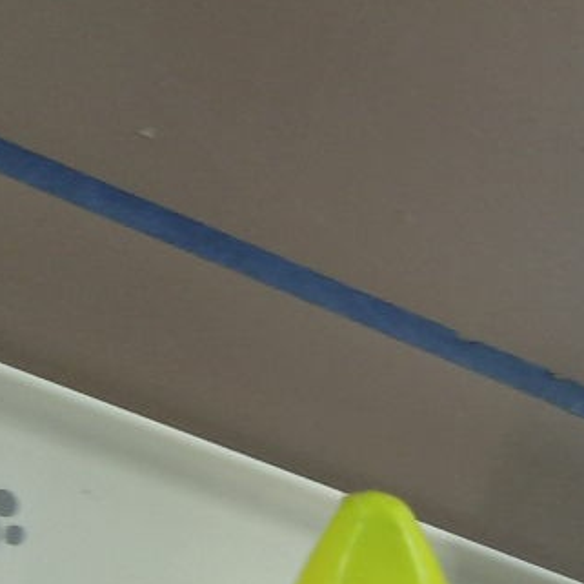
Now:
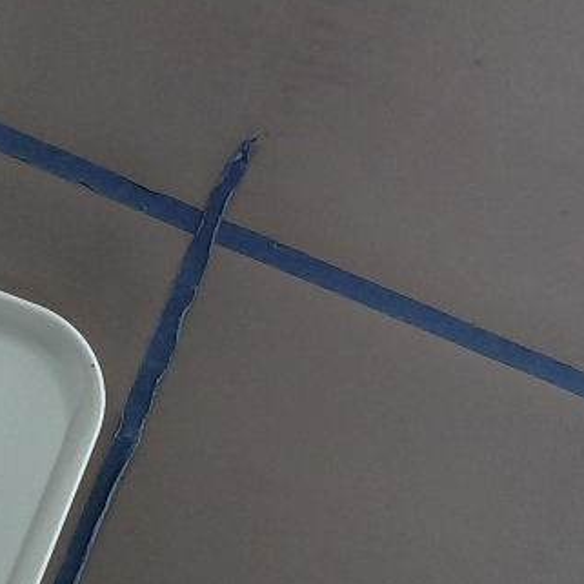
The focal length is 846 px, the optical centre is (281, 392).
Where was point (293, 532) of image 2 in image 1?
out of view
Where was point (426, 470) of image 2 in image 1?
out of view
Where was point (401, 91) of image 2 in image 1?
out of view
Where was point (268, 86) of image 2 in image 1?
out of view
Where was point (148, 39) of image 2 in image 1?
out of view
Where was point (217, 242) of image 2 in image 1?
out of view
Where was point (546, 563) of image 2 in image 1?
out of view
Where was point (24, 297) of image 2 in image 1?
out of view
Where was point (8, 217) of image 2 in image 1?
out of view
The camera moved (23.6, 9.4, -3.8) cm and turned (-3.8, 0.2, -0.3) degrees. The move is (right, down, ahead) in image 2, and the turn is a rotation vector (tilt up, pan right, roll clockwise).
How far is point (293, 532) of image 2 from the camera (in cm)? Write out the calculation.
In image 1: out of view, so can't triangulate
Depth ≈ 31.8 cm
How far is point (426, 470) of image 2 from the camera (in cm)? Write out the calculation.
In image 1: out of view, so can't triangulate
Depth ≈ 33.2 cm
